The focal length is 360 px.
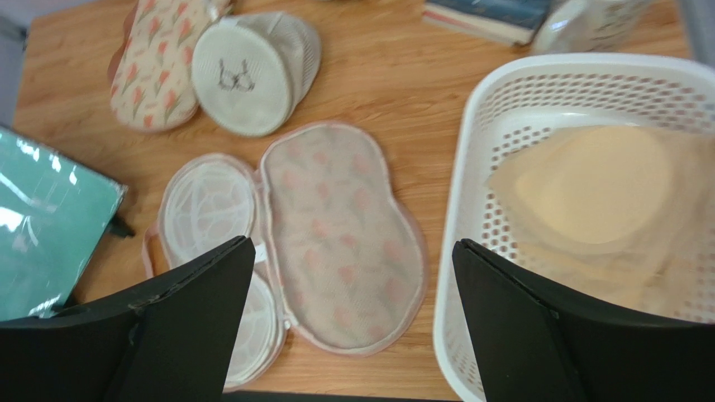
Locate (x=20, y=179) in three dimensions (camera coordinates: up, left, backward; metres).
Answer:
(0.029, 0.471, -0.505)

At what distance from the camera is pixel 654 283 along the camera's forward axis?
359mm

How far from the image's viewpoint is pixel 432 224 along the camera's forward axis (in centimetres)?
44.6

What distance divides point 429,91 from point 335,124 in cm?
13.6

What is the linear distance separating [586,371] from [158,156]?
0.643 meters

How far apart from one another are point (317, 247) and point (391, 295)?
115 mm

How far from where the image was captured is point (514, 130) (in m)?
0.439

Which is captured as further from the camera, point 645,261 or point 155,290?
point 645,261

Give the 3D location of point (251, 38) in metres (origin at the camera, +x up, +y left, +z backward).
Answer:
(0.205, 0.129, -0.456)

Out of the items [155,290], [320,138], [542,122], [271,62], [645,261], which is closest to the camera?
[155,290]

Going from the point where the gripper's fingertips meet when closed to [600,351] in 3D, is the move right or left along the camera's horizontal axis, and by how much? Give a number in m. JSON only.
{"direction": "right", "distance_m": 0.041}

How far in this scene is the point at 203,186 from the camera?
0.527 m

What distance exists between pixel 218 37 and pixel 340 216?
28.8 cm

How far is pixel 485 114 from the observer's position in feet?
1.324

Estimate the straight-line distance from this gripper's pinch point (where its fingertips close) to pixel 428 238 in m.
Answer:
0.310

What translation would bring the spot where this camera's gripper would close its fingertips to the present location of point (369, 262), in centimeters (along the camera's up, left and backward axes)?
(-6.2, -2.2, -30.8)

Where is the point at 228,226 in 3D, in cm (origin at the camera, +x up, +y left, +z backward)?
(-3.7, 17.3, -49.8)

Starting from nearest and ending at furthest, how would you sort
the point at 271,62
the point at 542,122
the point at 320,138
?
the point at 542,122
the point at 271,62
the point at 320,138

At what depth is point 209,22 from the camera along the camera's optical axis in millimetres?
564

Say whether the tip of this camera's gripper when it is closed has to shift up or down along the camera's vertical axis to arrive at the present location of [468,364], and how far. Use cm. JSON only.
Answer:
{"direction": "down", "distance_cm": 15.3}

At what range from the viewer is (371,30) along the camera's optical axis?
52.4cm

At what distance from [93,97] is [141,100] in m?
0.178

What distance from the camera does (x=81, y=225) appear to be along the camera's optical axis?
1.756 feet

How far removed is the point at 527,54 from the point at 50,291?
758mm

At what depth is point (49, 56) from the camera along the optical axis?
71.9 cm

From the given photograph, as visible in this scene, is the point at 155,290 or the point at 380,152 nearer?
the point at 155,290

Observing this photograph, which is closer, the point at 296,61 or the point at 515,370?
the point at 515,370
